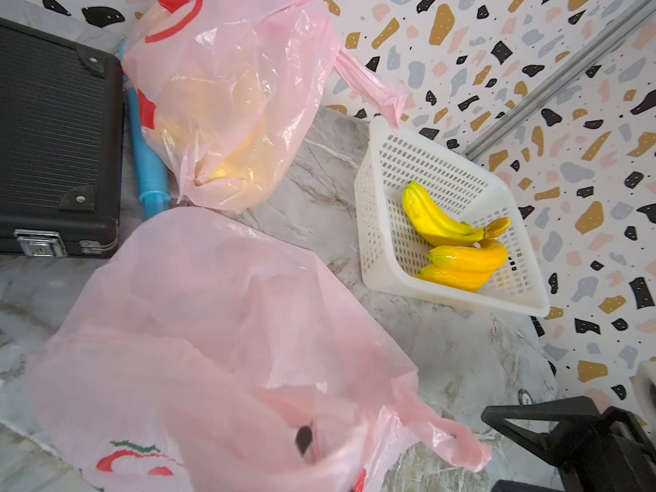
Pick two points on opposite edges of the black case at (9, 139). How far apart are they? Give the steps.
True size ~ 20.4 cm
Opposite edges: (9, 22), (9, 253)
Apparent size = 253 - 22 = 231 px
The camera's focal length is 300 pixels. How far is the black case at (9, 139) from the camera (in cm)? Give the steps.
Depth = focal length * true size / apparent size = 300 * 20.4 / 231 = 26.5 cm
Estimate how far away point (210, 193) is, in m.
0.315
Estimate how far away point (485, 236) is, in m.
0.512
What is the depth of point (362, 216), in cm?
45.9
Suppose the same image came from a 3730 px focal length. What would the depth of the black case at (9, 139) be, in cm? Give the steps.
Depth = focal length * true size / apparent size = 3730 * 20.4 / 231 = 329.4 cm
